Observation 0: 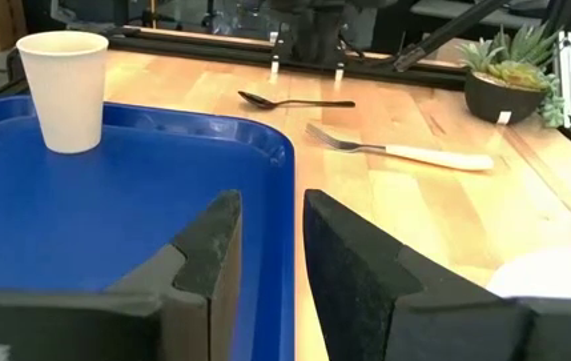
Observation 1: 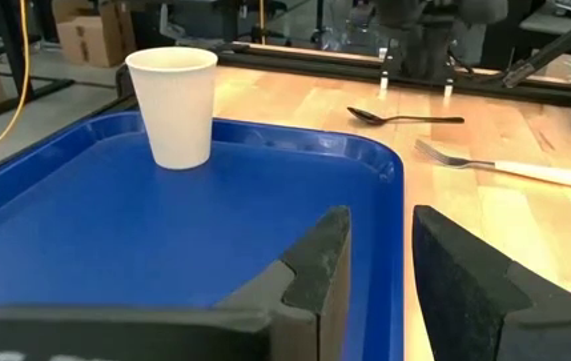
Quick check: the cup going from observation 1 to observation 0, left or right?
left
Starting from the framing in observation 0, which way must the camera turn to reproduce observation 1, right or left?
left
